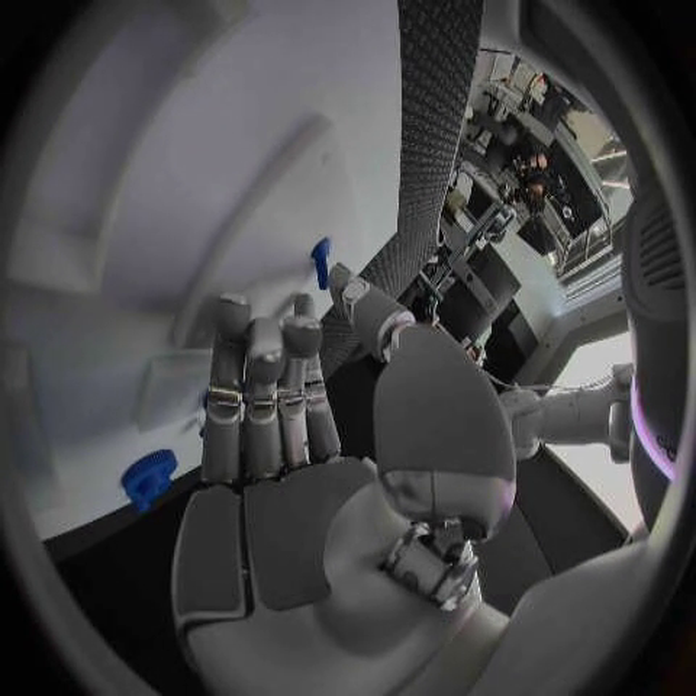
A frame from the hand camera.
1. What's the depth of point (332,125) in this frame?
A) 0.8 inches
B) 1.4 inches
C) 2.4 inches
C
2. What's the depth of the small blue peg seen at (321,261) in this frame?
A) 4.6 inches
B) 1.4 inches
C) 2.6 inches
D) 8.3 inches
A
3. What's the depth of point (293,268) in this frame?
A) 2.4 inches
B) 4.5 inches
B
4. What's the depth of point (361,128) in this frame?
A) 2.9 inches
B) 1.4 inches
A
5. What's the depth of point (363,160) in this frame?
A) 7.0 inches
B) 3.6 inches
B
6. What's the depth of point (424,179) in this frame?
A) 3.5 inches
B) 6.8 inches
B
